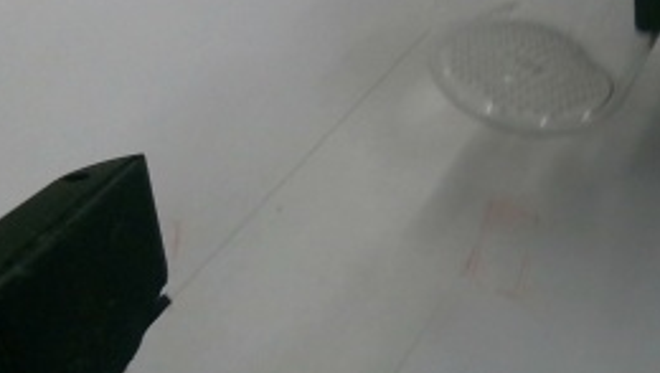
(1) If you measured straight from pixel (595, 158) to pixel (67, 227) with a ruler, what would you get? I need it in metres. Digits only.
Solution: 0.251
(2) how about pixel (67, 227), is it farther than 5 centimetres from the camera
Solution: Yes
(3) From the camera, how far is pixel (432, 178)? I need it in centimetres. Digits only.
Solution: 25.6
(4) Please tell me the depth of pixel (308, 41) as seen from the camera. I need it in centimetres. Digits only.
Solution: 31.8
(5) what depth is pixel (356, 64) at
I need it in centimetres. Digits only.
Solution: 30.5
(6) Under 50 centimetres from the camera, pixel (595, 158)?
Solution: Yes
